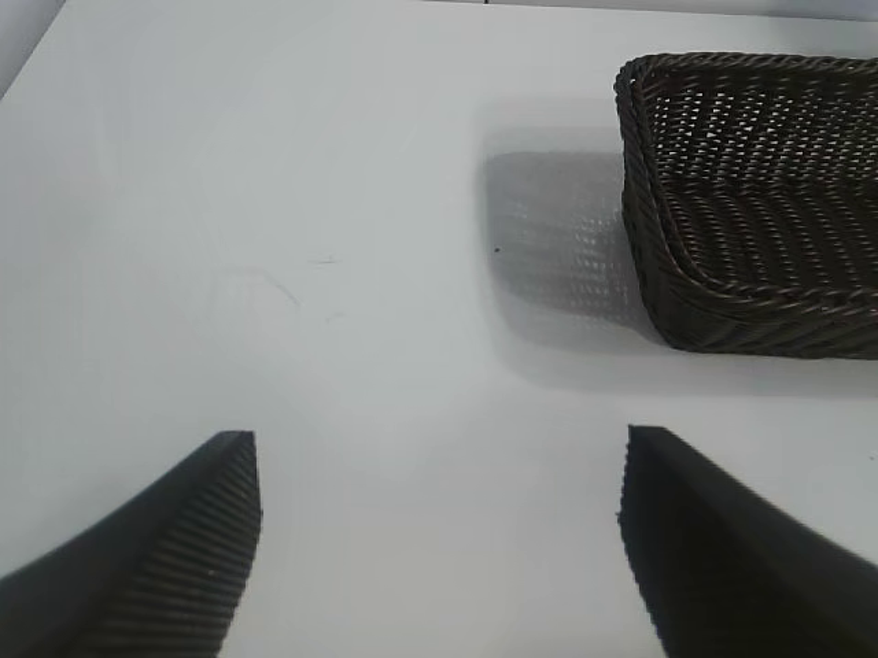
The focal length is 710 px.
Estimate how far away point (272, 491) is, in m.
0.360
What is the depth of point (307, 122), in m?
0.544
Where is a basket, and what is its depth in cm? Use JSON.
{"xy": [751, 192], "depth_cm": 50.7}
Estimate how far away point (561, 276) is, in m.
0.464
